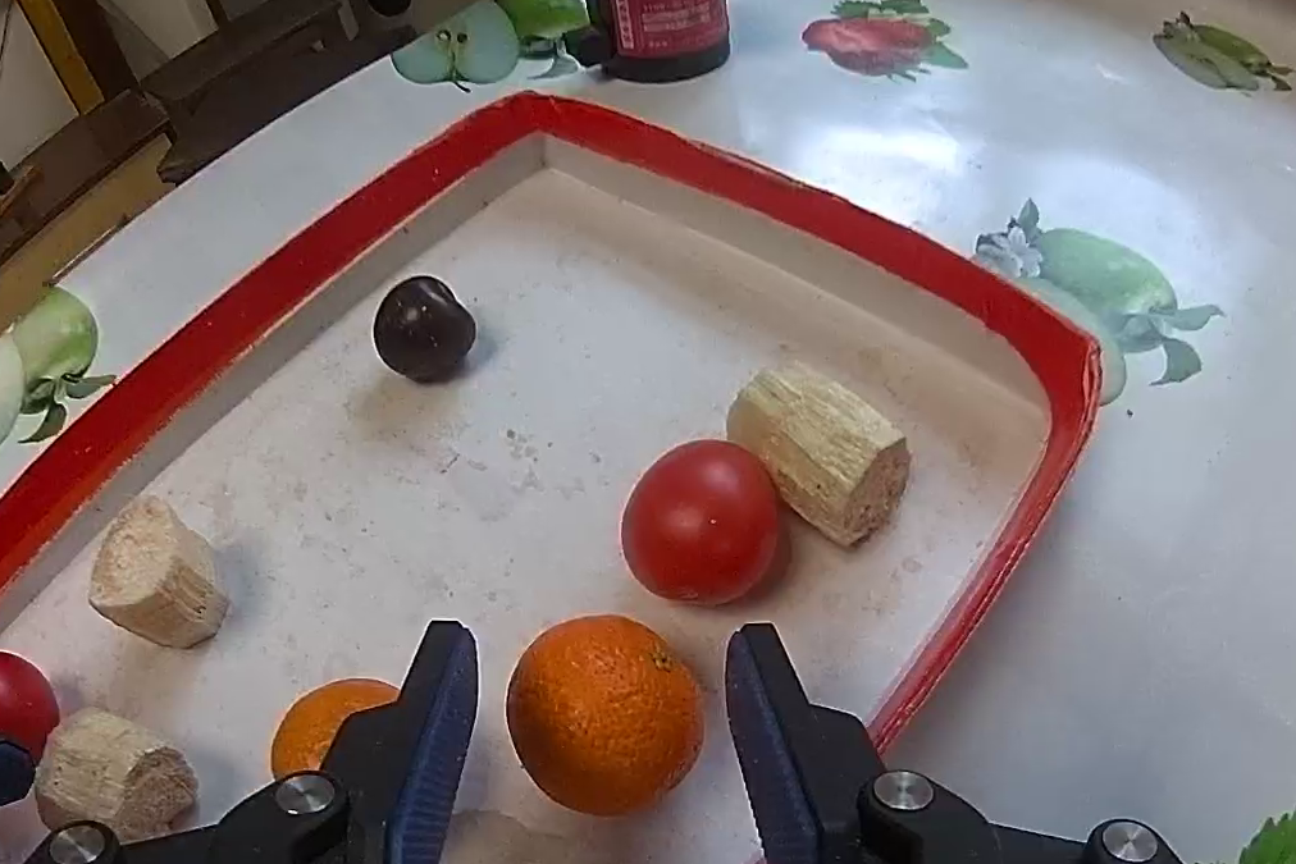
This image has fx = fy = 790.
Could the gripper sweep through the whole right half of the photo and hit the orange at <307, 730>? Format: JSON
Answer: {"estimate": "no"}
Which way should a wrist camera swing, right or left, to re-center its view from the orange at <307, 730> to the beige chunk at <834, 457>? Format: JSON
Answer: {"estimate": "right"}
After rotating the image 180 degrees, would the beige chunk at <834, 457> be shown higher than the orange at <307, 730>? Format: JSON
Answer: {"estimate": "no"}
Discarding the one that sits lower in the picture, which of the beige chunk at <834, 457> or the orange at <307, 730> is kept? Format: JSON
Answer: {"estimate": "the beige chunk"}
